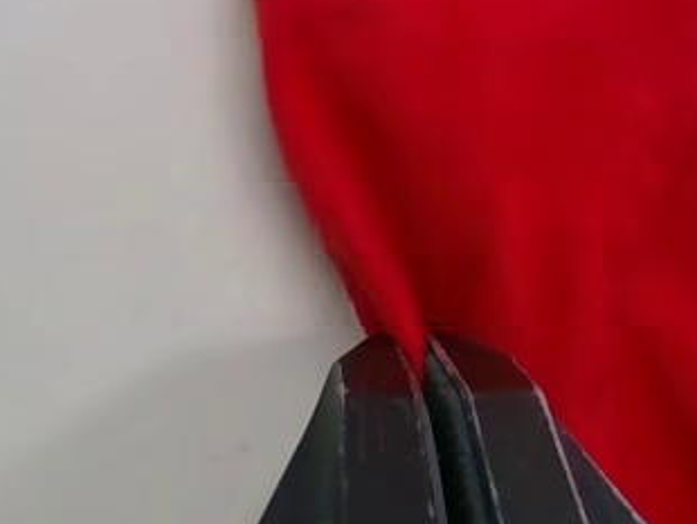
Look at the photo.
Work out how far the surface at (264, 378) is from the camera's viewpoint.
(1) 0.794 metres
(2) 0.203 metres
(3) 0.402 metres
(4) 0.103 metres
4
Can you tell how far the surface at (131, 457) is from the camera?
(1) 0.199 metres
(2) 0.792 metres
(3) 0.397 metres
(4) 0.100 metres
4
Calculate the distance from the surface at (264, 378) to the surface at (16, 426).
(1) 0.014 metres
(2) 0.063 metres
(3) 0.029 metres
(4) 0.006 metres
3
What is the distance between the surface at (131, 457) and the surface at (259, 192), measured point to point?
(1) 0.035 metres
(2) 0.009 metres
(3) 0.017 metres
1
how about the surface at (82, 181), is it farther than 0.2 metres from the camera
(1) No
(2) Yes
1
Distance between the surface at (372, 241) and the surface at (82, 181) please
(1) 0.078 metres
(2) 0.040 metres
2
Let me know the depth of the surface at (372, 241).
(1) 0.160 metres
(2) 0.100 metres
2
Tell me if the surface at (630, 331) is nearer to the camera than 0.2 metres.
(1) Yes
(2) No
1
